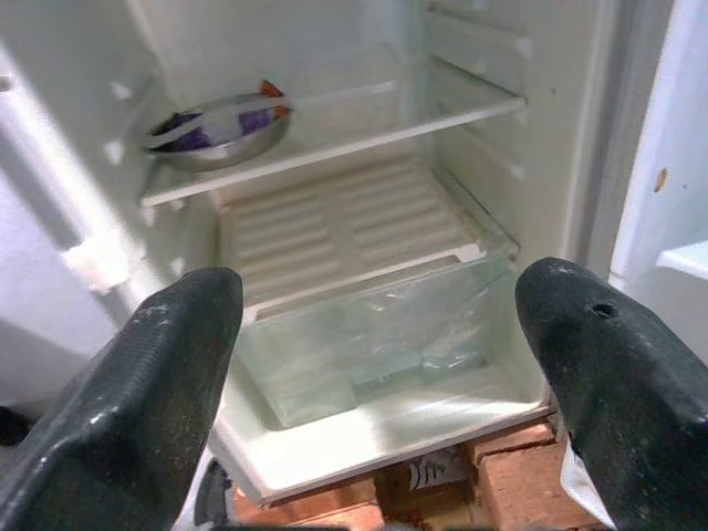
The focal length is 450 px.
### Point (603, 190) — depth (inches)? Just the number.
15.1

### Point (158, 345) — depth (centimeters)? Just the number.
6.5

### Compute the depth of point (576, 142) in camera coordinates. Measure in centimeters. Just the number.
38.7

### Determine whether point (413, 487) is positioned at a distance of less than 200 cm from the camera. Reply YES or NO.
YES.

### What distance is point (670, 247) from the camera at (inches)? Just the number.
11.1

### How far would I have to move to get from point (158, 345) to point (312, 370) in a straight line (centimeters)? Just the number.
56.6

